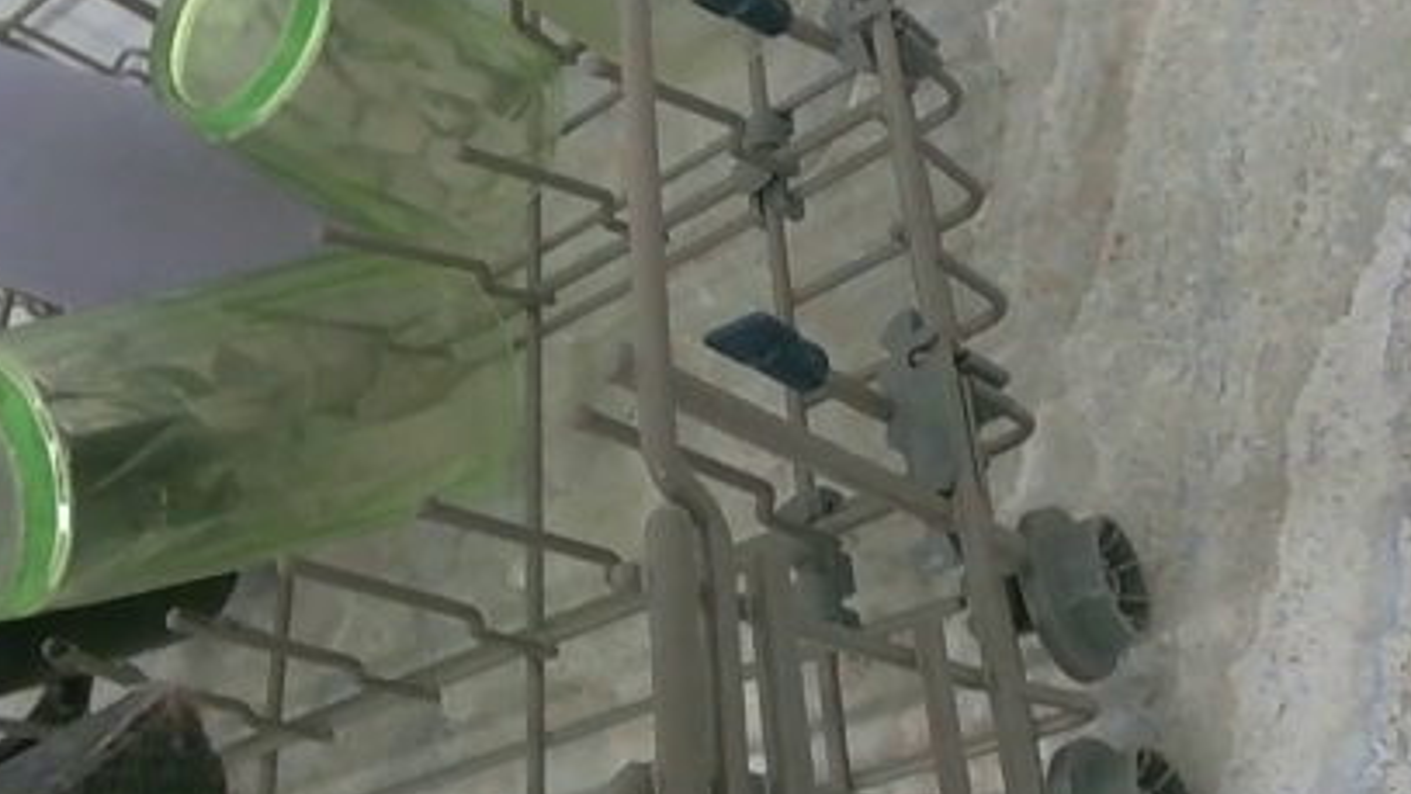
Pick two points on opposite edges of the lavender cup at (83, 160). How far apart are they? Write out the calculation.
Physical size ≈ 7.0 cm
Edge pixels: (38, 296), (111, 76)
Size in the image = √((111 - 38)² + (296 - 76)²) = 232 px
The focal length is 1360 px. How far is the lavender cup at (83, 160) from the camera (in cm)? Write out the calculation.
Distance = focal length · physical size / size in the image = 1360 · 7.0 / 232 = 41.0 cm
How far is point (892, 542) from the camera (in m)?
0.333
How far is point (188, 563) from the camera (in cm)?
30.6
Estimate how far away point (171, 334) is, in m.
0.318
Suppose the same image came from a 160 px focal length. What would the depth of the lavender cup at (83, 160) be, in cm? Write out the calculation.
Distance = focal length · physical size / size in the image = 160 · 7.0 / 232 = 4.8 cm
